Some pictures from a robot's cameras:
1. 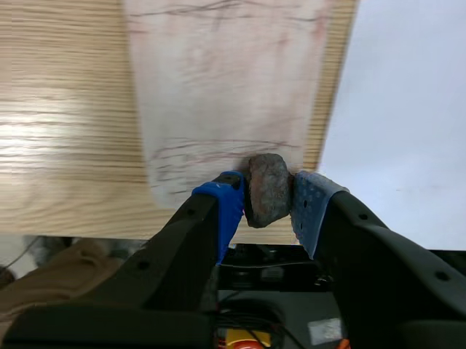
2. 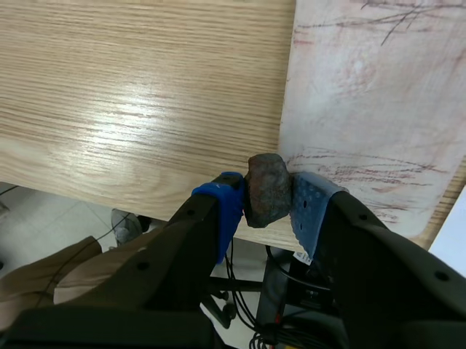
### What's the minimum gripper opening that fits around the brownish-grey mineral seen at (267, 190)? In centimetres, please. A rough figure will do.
2 centimeters.

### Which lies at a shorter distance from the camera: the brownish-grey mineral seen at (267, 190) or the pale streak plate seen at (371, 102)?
The pale streak plate.

